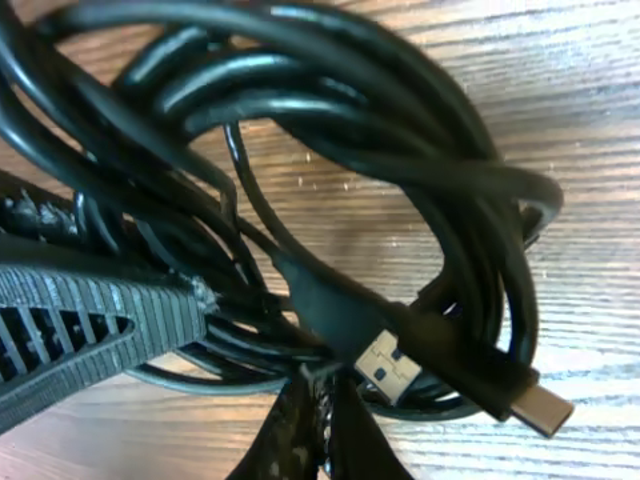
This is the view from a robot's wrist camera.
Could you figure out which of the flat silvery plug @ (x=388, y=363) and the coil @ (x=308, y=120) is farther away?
the flat silvery plug

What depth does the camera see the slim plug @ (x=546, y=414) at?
approx. 6.6 cm

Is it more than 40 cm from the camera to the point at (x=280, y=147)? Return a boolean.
false

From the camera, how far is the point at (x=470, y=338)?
approx. 8.0 cm

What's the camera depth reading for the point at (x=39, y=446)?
approx. 33.9 cm

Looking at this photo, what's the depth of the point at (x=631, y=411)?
approx. 14.8 cm

